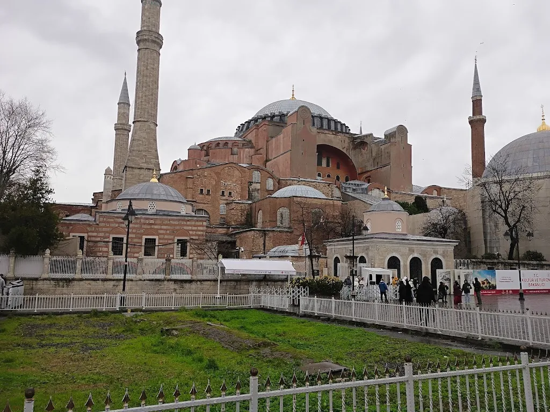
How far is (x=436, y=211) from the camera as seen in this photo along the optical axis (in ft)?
108

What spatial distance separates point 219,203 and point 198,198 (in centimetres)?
165

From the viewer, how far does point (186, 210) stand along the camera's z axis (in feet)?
87.2

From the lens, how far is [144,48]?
32469mm

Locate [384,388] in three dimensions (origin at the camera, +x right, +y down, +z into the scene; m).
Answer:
(1.30, 2.16, 5.53)

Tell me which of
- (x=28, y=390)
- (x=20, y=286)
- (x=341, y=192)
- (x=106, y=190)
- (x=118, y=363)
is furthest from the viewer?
(x=106, y=190)

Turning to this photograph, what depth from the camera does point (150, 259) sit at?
1738cm

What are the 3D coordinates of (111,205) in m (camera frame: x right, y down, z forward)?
(-9.35, -0.05, 26.72)

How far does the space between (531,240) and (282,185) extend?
58.5ft

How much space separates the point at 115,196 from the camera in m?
34.2

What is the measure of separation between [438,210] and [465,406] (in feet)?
97.6

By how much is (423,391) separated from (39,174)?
19.8m

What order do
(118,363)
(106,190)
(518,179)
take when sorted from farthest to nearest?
(106,190) → (518,179) → (118,363)

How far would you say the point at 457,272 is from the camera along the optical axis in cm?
2048

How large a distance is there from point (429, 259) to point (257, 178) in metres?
17.9

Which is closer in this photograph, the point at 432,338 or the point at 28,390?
the point at 28,390

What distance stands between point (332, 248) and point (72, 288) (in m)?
12.6

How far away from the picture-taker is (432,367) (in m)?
6.32

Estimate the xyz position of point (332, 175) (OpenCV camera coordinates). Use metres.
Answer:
(5.49, -2.89, 44.44)

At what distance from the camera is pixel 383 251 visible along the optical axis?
2106cm

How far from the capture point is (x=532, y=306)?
48.1 feet

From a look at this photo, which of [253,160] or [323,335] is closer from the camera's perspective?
[323,335]

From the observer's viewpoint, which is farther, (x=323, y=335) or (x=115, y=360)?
(x=323, y=335)
